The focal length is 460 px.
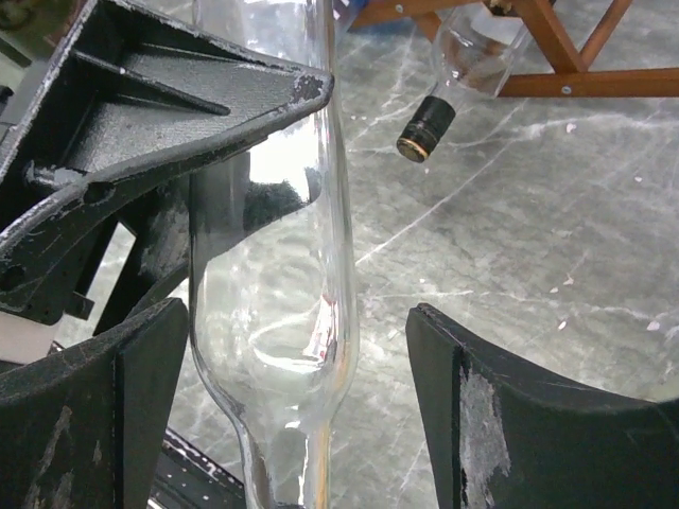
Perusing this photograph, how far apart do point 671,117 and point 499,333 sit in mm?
259

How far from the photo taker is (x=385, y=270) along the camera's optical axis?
44.5cm

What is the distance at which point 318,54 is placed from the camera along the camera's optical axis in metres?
0.17

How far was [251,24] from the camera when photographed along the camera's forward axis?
0.553 ft

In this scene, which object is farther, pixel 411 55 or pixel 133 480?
pixel 411 55

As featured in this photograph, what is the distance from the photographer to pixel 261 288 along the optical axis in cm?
15.1

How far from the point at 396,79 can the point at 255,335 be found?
15.59 inches

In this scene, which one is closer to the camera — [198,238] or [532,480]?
[532,480]

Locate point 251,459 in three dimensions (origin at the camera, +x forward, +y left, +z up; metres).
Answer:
(0.153, 0.030, -0.069)

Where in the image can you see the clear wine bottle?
(273,212)

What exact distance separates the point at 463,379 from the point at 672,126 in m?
0.47

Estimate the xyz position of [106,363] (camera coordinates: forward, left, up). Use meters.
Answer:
(0.091, 0.047, -0.022)

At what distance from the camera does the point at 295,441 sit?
6.00 inches

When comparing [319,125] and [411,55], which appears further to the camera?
[411,55]

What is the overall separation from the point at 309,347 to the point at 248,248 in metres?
0.04

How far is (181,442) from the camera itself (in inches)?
17.22

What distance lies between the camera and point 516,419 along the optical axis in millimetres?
69

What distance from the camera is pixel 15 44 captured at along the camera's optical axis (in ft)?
1.14

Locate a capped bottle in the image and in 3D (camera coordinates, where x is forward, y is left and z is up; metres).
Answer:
(420,127), at (0.361, -0.063, 0.099)
